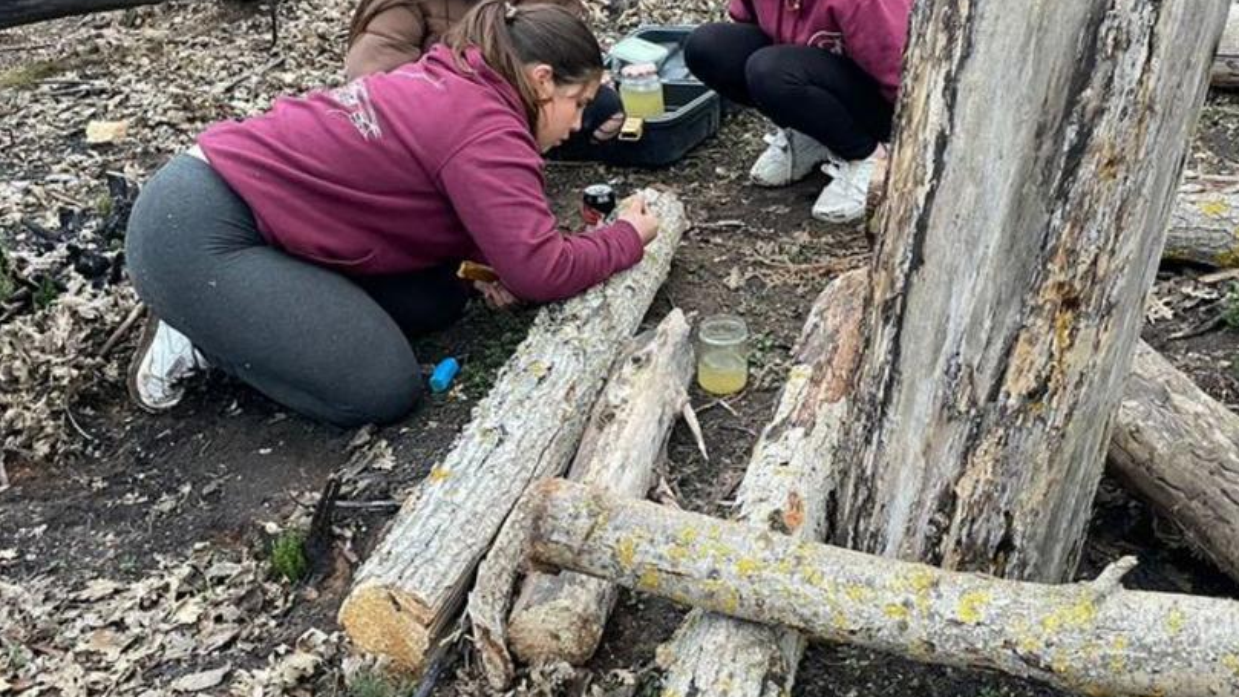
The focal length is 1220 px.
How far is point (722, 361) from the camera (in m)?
3.44
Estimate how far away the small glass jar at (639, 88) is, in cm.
470.3
